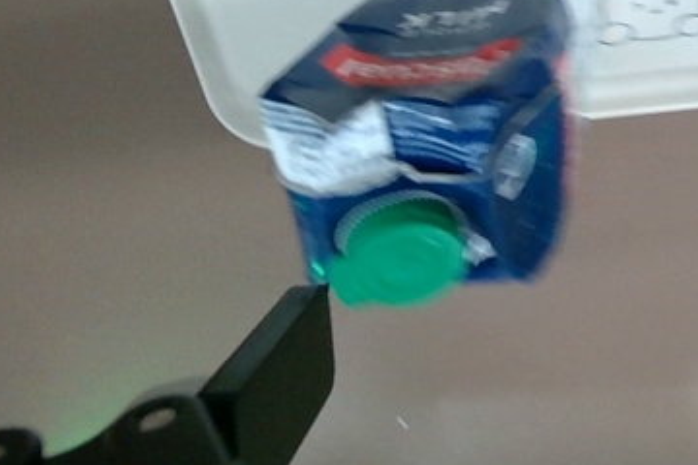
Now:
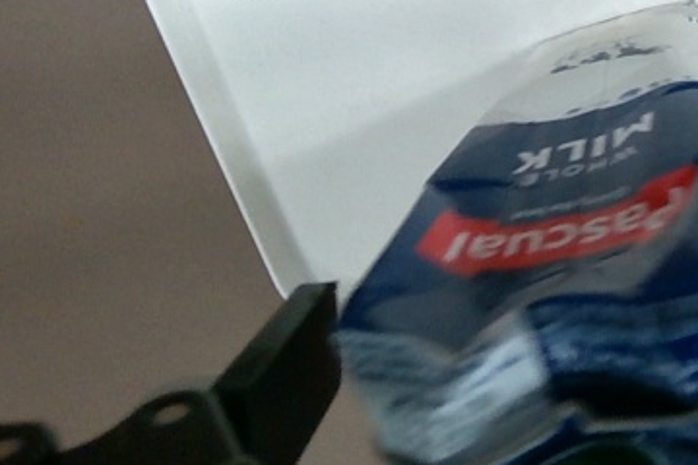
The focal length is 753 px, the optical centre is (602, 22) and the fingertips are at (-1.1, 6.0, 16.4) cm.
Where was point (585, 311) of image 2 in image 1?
[419, 108]
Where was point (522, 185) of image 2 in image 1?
[402, 35]
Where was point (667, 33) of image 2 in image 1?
out of view
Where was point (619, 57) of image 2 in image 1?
out of view
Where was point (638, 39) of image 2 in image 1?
out of view
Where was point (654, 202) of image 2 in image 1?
[484, 57]
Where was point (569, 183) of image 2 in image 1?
[437, 39]
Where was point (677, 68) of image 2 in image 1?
out of view
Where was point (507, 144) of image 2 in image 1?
[398, 6]
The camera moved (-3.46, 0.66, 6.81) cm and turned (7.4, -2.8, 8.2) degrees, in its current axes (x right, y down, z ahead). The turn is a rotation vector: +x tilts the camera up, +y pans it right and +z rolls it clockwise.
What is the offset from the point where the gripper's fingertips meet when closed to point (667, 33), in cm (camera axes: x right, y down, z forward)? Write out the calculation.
Same point in image 1: out of view, so can't triangulate
Depth by eye ≈ 27.7 cm
Right of the camera = (x − centre x) × depth ÷ focal length = (667 − 602) × 27.7 ÷ 753 = 2.4 cm
Down from the camera = (y − centre y) × depth ÷ focal length = (33 − 22) × 27.7 ÷ 753 = 0.4 cm
From the fingertips = (right, down, depth) − fingertips = (2.4, 0.4, 27.7) − (-1.1, 6.0, 16.4) = (3.5, -5.6, 11.3) cm
Between the fingers? no
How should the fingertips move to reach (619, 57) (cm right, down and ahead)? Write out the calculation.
Same point in image 1: out of view, so can't triangulate
Depth by eye ≈ 26.2 cm
Right of the camera = (x − centre x) × depth ÷ focal length = (619 − 602) × 26.2 ÷ 753 = 0.6 cm
Down from the camera = (y − centre y) × depth ÷ focal length = (57 − 22) × 26.2 ÷ 753 = 1.2 cm
From the fingertips = (right, down, depth) − fingertips = (0.6, 1.2, 26.2) − (-1.1, 6.0, 16.4) = (1.7, -4.8, 9.8) cm
Between the fingers? no
